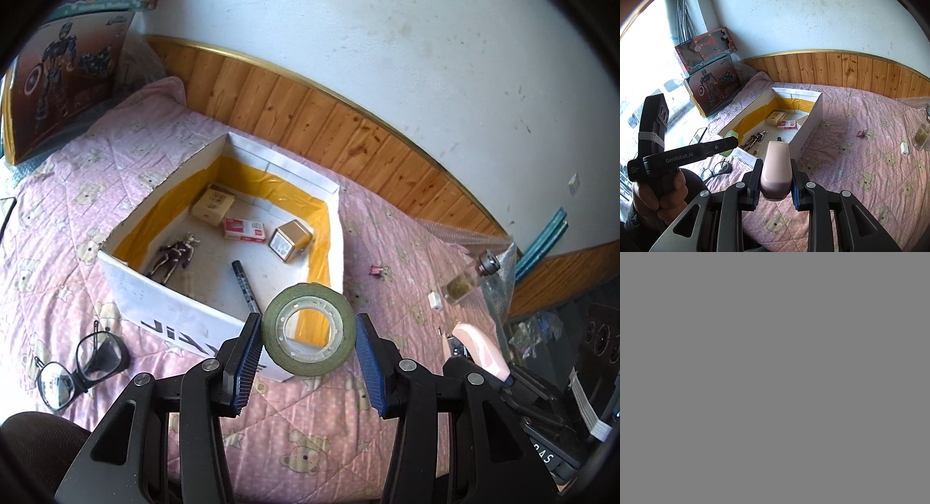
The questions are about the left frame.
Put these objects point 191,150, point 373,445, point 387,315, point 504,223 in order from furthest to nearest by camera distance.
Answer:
point 504,223
point 191,150
point 387,315
point 373,445

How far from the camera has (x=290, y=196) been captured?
0.430 m

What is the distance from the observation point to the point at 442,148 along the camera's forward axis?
629 mm

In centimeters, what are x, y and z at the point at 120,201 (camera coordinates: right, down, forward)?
(-31.2, -9.4, 30.5)

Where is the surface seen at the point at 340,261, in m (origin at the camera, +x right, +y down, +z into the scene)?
(0.039, 0.005, 0.275)

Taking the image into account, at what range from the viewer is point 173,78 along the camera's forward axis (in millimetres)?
484

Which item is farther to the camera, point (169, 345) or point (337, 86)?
point (337, 86)

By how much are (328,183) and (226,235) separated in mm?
193

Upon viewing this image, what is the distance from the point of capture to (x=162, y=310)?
0.179m

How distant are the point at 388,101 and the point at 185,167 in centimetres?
59.6

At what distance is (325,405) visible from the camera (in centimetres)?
27.1

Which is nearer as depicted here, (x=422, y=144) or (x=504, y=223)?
(x=422, y=144)

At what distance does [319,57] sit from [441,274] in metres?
0.742

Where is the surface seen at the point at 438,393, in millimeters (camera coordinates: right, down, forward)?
(45, 46, 63)

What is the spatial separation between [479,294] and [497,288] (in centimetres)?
23.6

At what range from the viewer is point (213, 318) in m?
0.169

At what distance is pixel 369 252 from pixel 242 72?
2.022 feet

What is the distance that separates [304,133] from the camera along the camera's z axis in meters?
0.655

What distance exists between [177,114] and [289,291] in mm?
712

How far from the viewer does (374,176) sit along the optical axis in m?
0.734

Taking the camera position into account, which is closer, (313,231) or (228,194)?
(228,194)

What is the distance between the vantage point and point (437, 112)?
0.550m

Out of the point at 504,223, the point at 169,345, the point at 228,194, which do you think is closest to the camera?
the point at 169,345
